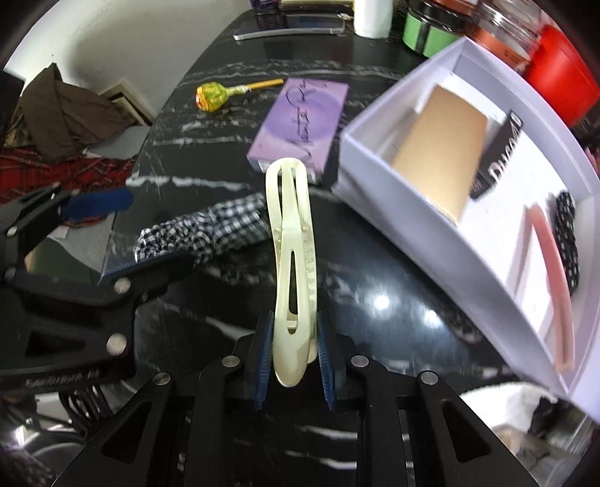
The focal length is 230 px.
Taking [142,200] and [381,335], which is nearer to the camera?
[381,335]

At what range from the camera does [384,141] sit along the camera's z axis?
131 mm

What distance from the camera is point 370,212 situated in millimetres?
124

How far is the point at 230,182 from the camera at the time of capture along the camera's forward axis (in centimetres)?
15.3

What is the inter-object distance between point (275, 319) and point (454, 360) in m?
0.12

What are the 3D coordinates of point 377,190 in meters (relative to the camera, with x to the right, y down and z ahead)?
(0.038, -0.030, 0.099)

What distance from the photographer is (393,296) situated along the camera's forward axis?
0.415 ft

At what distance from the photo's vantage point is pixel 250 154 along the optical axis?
0.451 feet

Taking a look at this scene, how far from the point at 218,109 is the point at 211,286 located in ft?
0.51

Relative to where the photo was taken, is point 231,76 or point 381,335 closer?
point 381,335

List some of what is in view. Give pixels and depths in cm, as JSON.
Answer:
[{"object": "cream hair clip", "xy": [293, 244], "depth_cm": 10.8}, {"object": "white box", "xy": [412, 209], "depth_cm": 8.8}]

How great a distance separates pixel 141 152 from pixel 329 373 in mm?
243

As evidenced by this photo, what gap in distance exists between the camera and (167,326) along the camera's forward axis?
5.55 inches

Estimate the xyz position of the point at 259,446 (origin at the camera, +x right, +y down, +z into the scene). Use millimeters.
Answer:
(-26, 134, 119)

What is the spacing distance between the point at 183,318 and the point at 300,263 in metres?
0.09

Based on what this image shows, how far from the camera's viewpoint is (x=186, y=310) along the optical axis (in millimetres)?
141

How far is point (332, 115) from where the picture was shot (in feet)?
0.44
